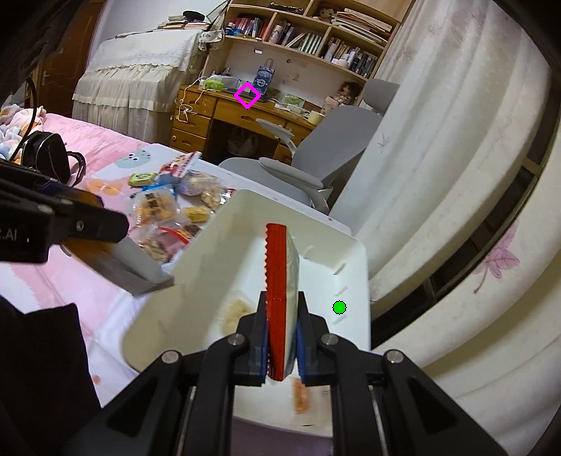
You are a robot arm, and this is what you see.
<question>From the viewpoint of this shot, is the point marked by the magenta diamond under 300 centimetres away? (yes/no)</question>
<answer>Yes</answer>
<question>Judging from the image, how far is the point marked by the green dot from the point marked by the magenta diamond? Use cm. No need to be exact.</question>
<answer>155</answer>
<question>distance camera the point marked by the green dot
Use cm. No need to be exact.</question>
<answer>34</answer>
